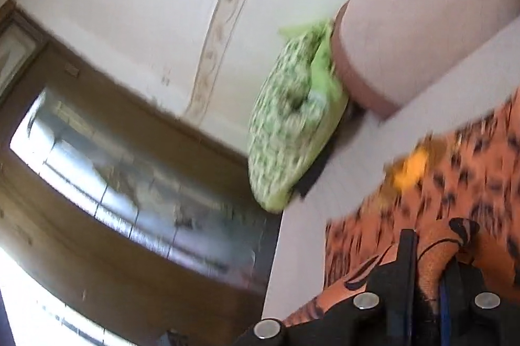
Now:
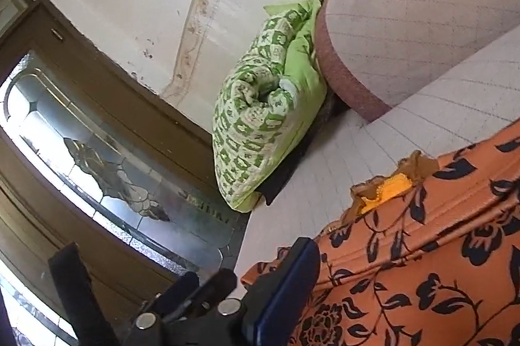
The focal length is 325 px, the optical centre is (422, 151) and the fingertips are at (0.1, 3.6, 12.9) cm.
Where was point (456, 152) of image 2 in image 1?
[455, 129]
